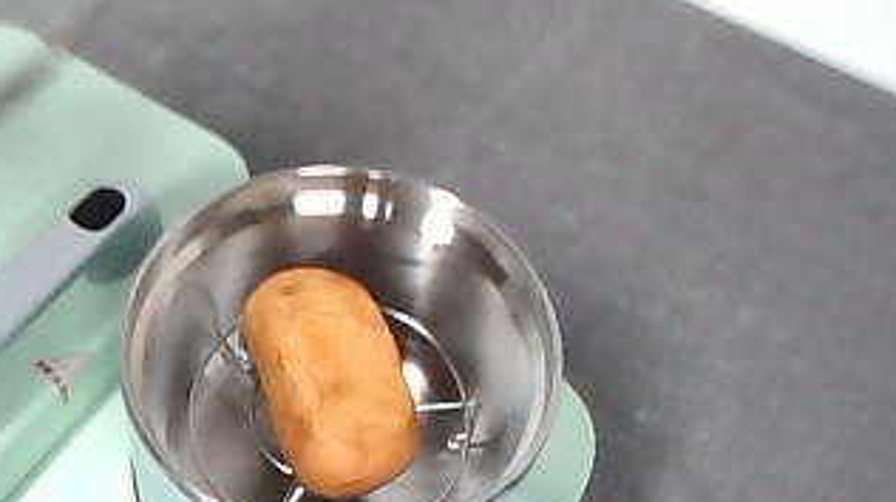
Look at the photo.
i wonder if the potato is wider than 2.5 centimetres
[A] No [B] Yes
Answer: [B] Yes
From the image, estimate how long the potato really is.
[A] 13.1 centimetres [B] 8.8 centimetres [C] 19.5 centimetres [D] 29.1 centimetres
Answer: [B] 8.8 centimetres
